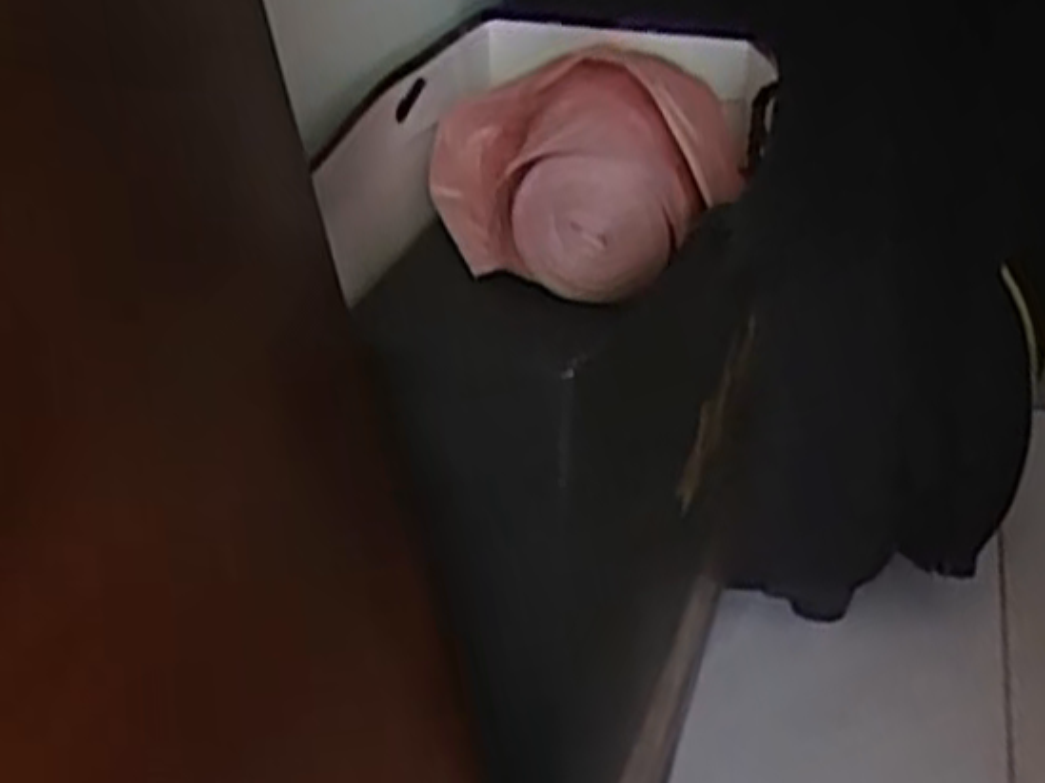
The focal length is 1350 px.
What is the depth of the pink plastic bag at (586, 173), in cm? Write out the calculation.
Opposite edges: (427, 183), (745, 181)
Actual span: about 13.2 cm
Span in pixels = sqrt((745 - 427)^2 + (183 - 181)^2) = 318 px
Depth = focal length * actual span / span in pixels = 1350 * 13.2 / 318 = 56.0 cm
